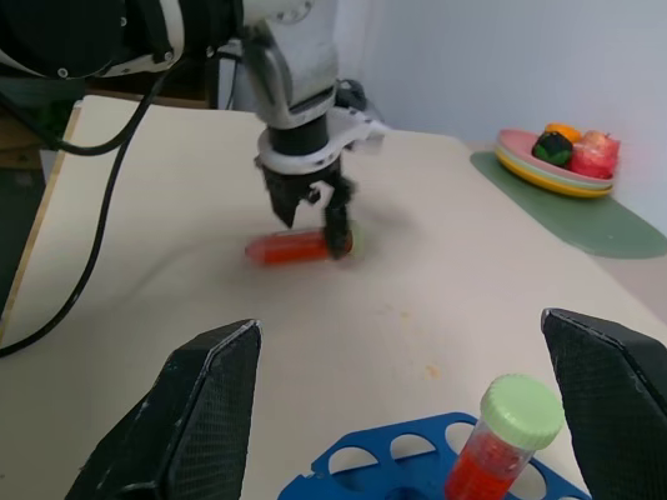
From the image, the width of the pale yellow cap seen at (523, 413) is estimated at 0.032 m.
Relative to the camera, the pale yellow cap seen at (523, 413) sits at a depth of 0.202 m.
